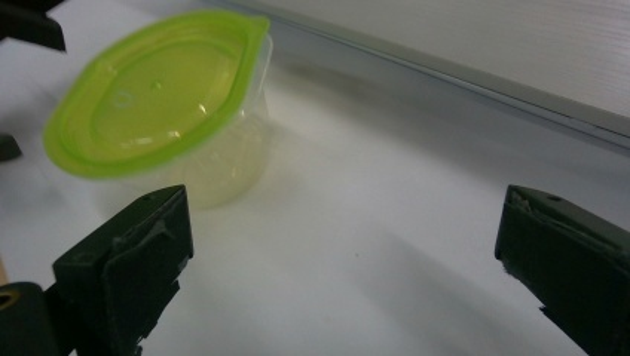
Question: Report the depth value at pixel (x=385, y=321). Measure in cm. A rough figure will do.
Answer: 13 centimeters

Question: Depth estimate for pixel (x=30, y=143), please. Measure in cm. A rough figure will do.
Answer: 25 centimeters

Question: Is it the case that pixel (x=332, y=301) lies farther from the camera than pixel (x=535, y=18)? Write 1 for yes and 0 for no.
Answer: 0

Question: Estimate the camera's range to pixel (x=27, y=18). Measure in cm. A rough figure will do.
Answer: 21 centimeters

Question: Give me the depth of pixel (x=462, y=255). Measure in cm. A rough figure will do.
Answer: 13 centimeters

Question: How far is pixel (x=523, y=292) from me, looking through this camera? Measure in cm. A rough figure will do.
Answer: 12 centimeters

